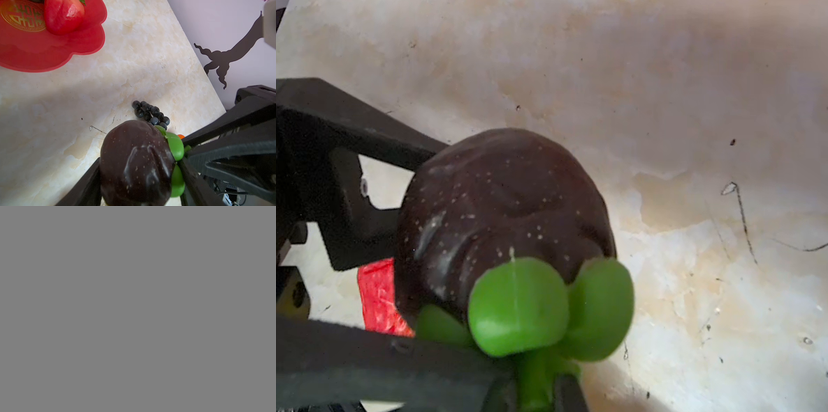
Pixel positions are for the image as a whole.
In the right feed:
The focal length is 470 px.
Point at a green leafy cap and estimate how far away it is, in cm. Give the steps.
Pixel: (519, 310)
Edges: (467, 316), (569, 294)
Size in the image = sqrt((569 - 467)^2 + (316 - 294)^2) = 104 px
True size: about 2.1 cm
Depth = focal length * true size / size in the image = 470 * 2.1 / 104 = 9.5 cm
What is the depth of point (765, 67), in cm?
22.4
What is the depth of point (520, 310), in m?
0.093
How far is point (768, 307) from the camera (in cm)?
20.2
